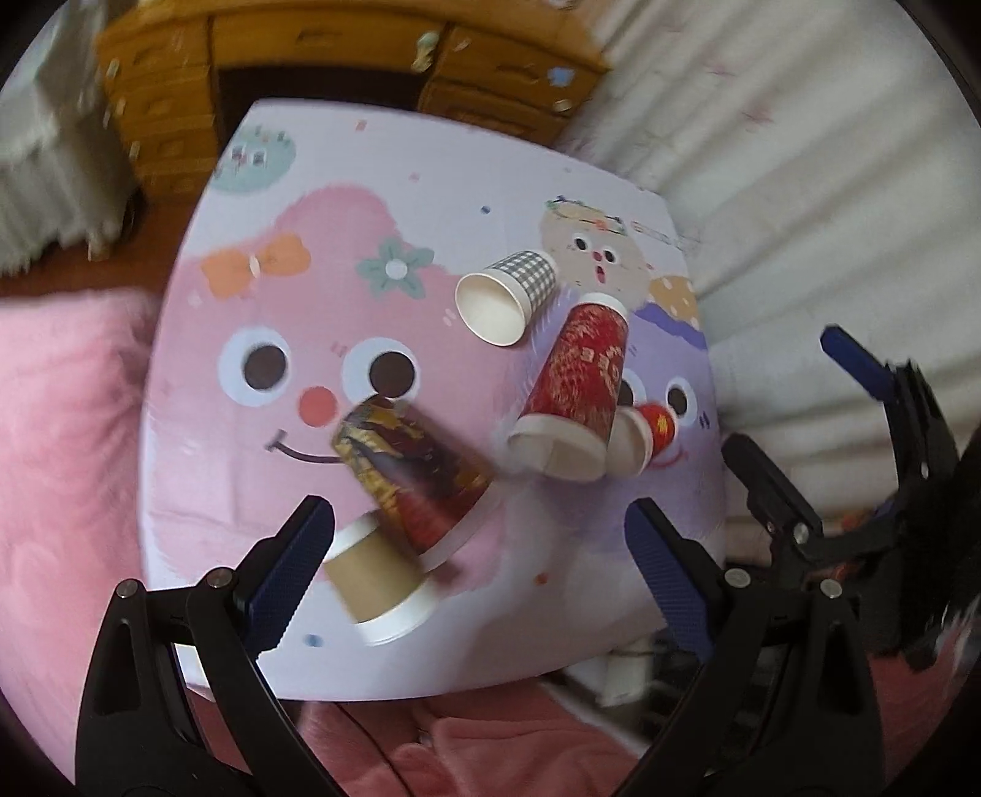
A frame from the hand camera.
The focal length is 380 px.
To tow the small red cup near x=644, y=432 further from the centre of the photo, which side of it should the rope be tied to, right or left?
right

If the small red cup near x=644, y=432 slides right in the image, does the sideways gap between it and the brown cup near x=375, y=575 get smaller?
no

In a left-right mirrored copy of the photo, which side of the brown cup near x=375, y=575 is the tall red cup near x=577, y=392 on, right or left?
left

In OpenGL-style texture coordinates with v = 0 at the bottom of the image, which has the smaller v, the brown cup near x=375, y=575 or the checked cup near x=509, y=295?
the brown cup

